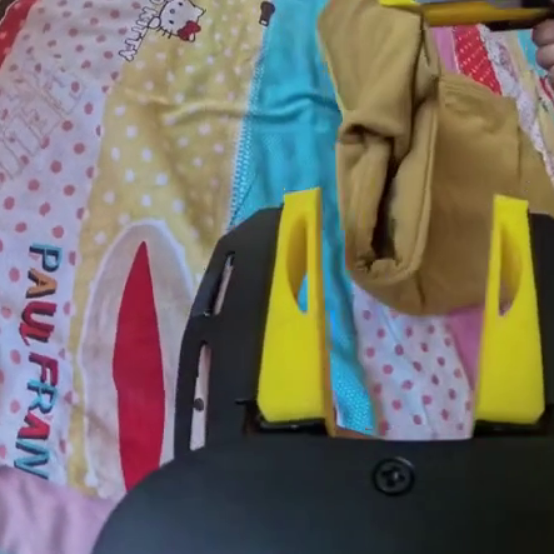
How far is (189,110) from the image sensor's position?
0.796ft

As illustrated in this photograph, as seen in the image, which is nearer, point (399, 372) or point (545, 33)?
point (545, 33)

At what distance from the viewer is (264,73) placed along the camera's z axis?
27.3 cm

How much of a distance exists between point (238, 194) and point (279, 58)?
0.473 feet

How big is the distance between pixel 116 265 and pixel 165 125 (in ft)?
0.33

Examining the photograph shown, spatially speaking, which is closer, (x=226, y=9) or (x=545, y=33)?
(x=545, y=33)

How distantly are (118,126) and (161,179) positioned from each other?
0.05 m

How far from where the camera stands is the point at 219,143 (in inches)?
9.68

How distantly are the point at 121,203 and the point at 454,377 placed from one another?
0.897 feet

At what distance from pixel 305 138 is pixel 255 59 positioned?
3.43 inches

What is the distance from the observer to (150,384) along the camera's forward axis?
0.643 feet

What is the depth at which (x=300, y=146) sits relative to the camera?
26.8 cm

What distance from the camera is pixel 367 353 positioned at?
0.25 metres

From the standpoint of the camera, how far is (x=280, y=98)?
273 mm

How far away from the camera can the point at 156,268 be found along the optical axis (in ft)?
0.70

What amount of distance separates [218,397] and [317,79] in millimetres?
298

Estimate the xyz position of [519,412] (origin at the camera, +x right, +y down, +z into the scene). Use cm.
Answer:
(4.4, 2.9, 5.6)

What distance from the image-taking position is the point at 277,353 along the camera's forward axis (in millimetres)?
81

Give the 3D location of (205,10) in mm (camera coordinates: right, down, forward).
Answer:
(-83, -225, 263)

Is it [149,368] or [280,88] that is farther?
[280,88]

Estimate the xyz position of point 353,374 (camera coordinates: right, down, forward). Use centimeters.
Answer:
(4.8, 6.6, 23.4)
